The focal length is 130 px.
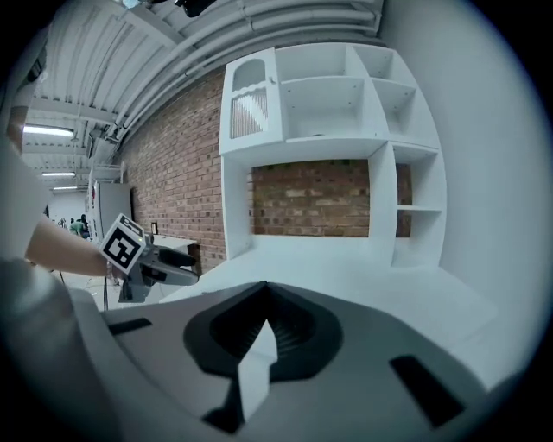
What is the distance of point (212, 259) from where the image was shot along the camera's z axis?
3.307 feet

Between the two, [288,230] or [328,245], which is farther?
[288,230]

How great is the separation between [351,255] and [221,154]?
0.776m

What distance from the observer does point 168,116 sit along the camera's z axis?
101.7 centimetres

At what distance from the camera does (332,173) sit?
68.0 centimetres

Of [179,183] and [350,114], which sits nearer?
[350,114]

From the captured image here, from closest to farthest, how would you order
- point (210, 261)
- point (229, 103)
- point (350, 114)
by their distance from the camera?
point (229, 103) < point (350, 114) < point (210, 261)

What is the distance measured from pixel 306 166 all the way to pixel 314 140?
0.296 meters

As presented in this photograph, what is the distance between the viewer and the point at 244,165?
70.7 centimetres

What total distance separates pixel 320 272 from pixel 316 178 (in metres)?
0.509

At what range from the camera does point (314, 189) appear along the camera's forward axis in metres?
0.721

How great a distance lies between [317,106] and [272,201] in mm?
608

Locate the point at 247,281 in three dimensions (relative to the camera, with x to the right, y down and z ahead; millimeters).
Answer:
(-86, 210, 412)

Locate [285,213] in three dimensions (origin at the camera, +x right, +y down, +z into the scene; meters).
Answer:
(0.076, -0.037, 0.787)

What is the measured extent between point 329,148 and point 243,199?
504 mm

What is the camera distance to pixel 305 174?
2.376 ft

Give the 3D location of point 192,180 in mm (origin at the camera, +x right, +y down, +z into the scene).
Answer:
(-678, -327, 975)

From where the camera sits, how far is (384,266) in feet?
1.376

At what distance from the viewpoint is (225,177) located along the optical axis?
564 millimetres

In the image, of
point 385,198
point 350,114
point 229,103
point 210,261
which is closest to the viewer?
point 385,198

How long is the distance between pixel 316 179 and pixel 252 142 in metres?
0.412

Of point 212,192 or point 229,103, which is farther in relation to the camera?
point 212,192

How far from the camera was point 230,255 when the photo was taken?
1.954 ft
